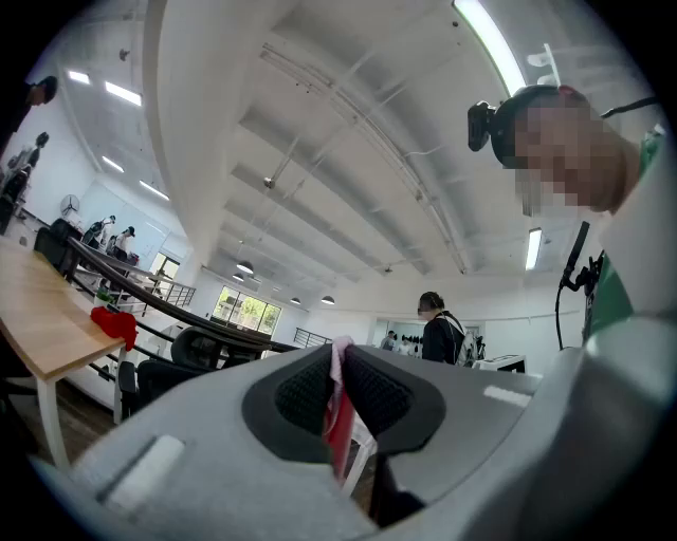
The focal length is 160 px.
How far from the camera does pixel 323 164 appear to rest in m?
2.729

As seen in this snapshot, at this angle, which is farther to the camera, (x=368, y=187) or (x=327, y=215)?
(x=327, y=215)

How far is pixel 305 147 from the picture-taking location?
2451 mm

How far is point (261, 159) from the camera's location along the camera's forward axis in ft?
9.601

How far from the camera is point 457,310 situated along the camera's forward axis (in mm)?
4178

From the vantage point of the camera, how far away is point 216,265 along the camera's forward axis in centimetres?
691.2

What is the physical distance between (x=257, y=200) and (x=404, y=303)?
19.721 ft

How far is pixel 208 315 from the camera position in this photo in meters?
6.559

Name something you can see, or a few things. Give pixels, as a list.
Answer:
- pink cloth [340, 413]

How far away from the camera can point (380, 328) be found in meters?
6.586

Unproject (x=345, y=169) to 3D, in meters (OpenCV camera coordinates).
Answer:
(0.130, -1.870, 2.715)

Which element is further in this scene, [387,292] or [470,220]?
[387,292]

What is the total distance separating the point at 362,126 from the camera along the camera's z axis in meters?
1.758

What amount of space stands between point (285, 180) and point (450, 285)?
5.702 metres

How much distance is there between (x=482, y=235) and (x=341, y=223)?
3.580 m

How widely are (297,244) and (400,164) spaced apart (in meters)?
4.577

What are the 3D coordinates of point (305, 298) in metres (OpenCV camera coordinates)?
(-1.883, 1.676, 8.864)

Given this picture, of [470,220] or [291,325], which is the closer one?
[470,220]
